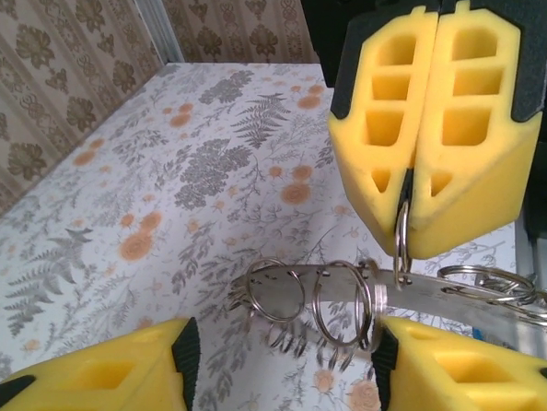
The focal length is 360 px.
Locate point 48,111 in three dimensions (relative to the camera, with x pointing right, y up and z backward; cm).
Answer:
(-41.0, 17.0, -65.2)

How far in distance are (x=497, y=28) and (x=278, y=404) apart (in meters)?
0.318

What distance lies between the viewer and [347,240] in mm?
413

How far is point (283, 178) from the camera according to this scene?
1.655ft

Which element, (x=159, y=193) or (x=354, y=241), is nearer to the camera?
(x=354, y=241)

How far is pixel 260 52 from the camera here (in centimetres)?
80.6

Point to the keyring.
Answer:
(277,292)

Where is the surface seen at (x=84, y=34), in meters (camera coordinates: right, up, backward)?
(-0.367, 0.331, -0.691)

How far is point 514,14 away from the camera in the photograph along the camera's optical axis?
0.086 m

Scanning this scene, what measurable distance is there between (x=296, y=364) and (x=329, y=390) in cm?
3.6

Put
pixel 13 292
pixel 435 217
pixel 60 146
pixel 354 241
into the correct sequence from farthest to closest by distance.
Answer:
pixel 60 146 > pixel 13 292 > pixel 354 241 > pixel 435 217

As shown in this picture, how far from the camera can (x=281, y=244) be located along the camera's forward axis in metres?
0.427

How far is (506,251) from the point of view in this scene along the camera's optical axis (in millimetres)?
365

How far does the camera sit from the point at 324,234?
1.397 feet

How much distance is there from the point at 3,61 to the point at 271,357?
0.618 m

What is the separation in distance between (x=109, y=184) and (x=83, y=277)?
174 mm

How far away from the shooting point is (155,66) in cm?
87.1

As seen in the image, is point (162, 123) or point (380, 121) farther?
point (162, 123)
